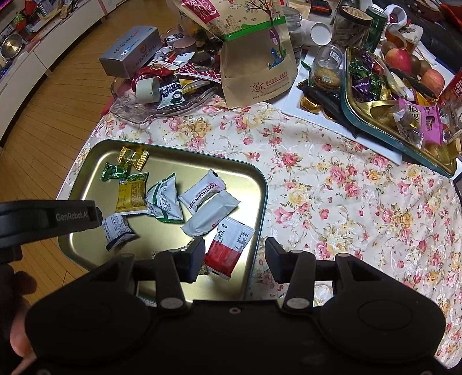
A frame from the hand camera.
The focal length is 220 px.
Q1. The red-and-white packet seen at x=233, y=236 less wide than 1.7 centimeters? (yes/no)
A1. No

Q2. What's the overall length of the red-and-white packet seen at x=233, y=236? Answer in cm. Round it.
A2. Approx. 7 centimeters

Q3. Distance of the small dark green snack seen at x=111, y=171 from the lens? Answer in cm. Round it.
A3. Approx. 30 centimeters

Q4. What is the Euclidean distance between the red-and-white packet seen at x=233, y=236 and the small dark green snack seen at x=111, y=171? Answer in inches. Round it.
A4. Approx. 9 inches

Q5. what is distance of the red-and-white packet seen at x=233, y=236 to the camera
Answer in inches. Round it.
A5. Approx. 11 inches

